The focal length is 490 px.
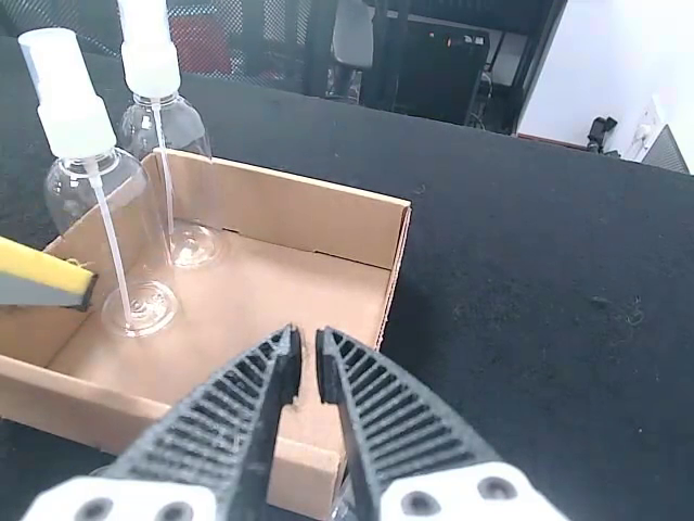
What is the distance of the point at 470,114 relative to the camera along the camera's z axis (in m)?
1.371

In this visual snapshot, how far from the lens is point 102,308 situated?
0.262 m

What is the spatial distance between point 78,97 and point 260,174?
0.105 metres

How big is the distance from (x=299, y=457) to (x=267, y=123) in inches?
11.66

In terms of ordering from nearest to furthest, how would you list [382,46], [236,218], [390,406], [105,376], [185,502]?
1. [185,502]
2. [390,406]
3. [105,376]
4. [236,218]
5. [382,46]

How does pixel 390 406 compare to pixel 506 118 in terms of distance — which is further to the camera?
pixel 506 118

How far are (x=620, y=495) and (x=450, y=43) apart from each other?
3.940ft

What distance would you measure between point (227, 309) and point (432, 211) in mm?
153

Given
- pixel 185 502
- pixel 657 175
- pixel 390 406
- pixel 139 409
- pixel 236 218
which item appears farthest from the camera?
pixel 657 175

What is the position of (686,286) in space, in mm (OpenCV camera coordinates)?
(210, 19, 298)

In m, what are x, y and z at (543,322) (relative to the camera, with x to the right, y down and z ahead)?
(0.113, 0.037, 0.272)

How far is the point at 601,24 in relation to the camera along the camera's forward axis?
46.38 inches

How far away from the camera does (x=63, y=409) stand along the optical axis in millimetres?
193

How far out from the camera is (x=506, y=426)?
0.228 meters

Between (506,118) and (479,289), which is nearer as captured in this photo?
(479,289)

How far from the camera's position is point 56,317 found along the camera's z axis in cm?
24.4

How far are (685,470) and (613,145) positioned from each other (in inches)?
46.41

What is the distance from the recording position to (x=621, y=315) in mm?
279

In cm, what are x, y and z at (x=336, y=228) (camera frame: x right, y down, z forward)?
(-0.2, -1.5, 28.0)

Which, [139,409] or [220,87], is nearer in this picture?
[139,409]

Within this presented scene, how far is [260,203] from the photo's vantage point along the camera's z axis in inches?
11.06

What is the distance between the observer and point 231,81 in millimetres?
440

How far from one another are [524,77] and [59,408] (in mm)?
1450
